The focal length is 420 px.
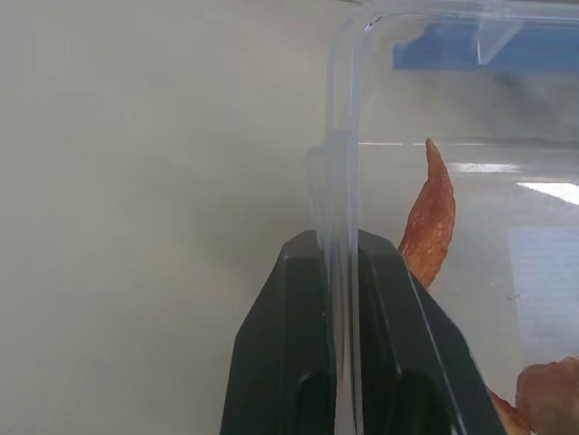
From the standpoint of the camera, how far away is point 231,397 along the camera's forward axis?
61 mm

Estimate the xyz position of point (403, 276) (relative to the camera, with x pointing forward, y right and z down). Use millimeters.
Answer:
(72, 20, 10)

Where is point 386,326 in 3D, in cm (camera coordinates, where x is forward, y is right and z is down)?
(6.3, 1.5, 1.6)

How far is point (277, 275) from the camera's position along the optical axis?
76mm

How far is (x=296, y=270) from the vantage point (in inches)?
2.96

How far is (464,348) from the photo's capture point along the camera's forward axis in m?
0.06

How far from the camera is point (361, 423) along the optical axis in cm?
7.3

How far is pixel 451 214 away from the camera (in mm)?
103

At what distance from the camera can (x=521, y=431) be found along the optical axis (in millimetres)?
97

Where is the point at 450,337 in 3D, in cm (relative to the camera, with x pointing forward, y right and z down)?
(6.4, 2.5, 1.9)

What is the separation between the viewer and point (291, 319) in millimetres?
65

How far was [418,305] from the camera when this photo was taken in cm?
6.7
